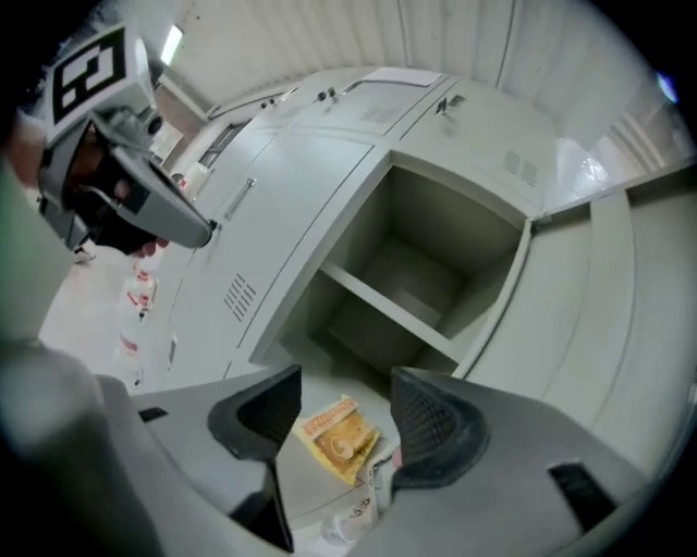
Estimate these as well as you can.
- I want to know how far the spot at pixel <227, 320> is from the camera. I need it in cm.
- Approx. 25.2 cm
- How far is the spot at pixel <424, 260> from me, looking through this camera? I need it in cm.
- Approx. 56.6 cm
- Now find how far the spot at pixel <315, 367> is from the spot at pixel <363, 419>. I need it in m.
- Approx. 0.160 m
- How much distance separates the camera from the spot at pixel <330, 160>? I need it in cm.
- Approx. 25.2 cm
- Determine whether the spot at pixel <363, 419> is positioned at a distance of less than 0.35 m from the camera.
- Yes
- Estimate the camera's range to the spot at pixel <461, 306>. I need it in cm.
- Approx. 41.3 cm
